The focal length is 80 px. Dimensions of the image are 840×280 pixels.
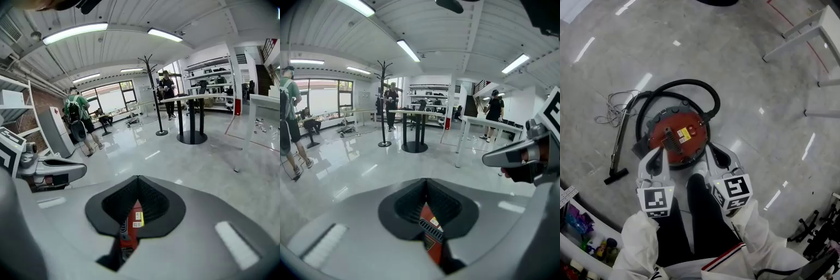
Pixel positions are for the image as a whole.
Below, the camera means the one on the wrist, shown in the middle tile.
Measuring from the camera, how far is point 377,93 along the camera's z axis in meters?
4.940

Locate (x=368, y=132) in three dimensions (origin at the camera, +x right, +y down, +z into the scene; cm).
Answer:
(-168.3, -24.3, 251.9)

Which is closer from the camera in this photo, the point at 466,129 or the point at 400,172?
the point at 466,129

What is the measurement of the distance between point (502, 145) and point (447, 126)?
2.318m

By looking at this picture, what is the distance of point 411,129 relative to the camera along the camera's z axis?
10.014 feet

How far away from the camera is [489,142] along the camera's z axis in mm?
2215

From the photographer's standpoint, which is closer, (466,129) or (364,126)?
(466,129)

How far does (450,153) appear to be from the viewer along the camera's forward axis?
1.534 m

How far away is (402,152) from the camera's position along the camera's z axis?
148.7cm

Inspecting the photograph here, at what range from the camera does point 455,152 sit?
158.1 cm

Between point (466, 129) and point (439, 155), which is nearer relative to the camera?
point (466, 129)

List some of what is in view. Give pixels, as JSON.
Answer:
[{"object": "red vacuum cleaner", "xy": [431, 233]}]

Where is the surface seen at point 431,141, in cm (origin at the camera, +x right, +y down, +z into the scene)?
(28.3, 3.5, 208.2)

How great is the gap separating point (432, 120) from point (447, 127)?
0.973 metres

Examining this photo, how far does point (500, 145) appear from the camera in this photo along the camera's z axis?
81.14 inches

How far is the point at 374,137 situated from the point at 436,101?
2754 mm

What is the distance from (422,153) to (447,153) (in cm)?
46.2

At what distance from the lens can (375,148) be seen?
1570 mm
